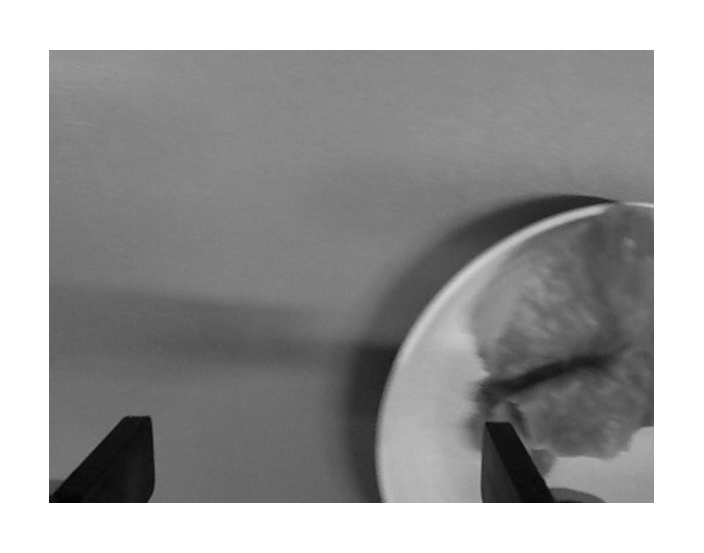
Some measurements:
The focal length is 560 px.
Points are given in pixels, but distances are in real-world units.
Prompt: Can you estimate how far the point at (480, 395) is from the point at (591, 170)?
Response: 0.109 m

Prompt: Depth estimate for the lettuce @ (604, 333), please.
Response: 0.229 m

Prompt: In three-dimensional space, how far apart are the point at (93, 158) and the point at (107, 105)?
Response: 0.022 m

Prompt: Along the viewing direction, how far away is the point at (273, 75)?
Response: 0.218 m

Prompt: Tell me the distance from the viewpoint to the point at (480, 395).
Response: 0.247 m

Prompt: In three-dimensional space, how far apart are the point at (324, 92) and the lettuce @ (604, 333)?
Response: 0.150 m

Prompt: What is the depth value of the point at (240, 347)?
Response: 0.243 m

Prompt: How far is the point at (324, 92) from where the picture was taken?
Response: 0.221 m

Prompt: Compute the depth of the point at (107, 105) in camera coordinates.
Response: 0.215 m

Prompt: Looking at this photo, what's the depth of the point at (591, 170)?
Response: 0.237 m

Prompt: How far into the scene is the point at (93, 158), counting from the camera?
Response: 0.220 m

